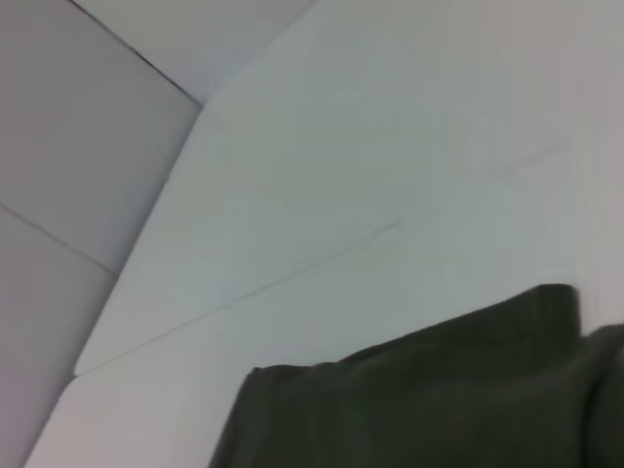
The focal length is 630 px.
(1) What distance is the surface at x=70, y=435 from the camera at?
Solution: It's roughly 29.1 inches from the lens.
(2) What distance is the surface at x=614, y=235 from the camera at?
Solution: It's roughly 12.0 inches from the lens.
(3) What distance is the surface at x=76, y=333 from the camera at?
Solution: It's roughly 36.3 inches from the lens.
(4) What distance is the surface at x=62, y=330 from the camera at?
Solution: It's roughly 35.8 inches from the lens.
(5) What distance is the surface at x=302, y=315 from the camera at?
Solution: It's roughly 19.4 inches from the lens.
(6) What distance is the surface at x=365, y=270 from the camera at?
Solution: It's roughly 18.1 inches from the lens.
